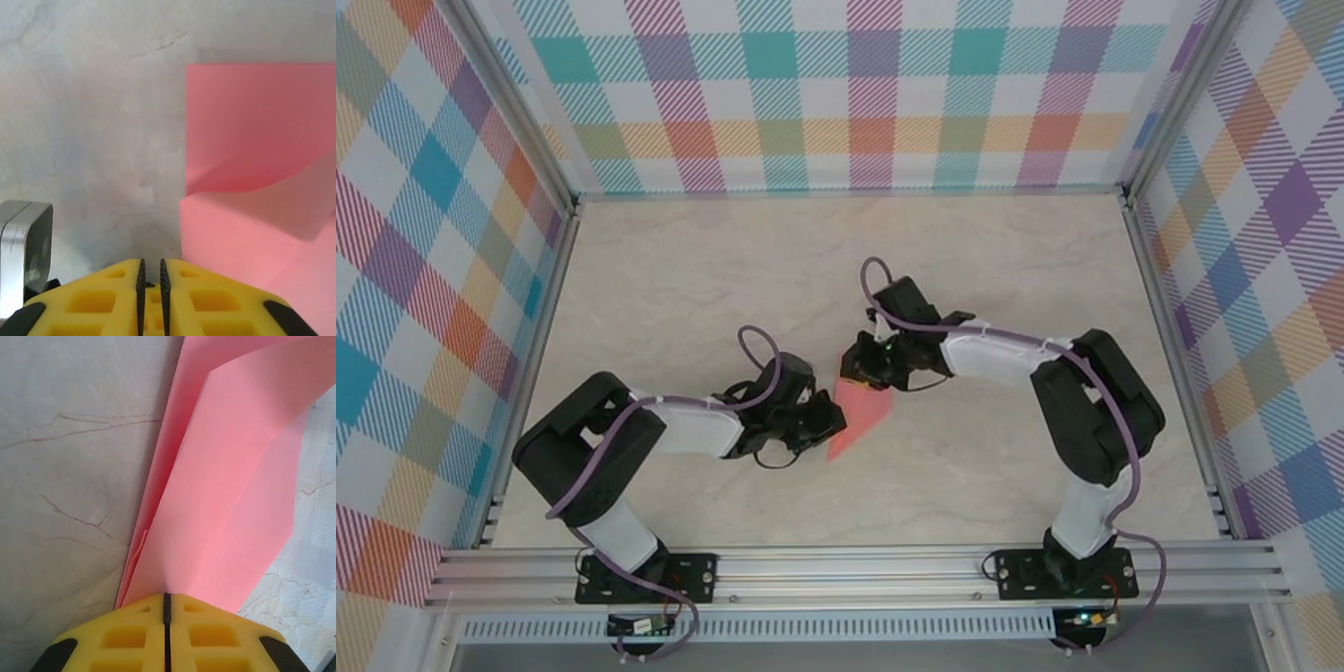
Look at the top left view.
fingertip centering move for the paper @ 263,140 (millimetres): 43 right, then 35 up
the paper @ 263,140 depth along approach from the fingertips (millimetres): 33
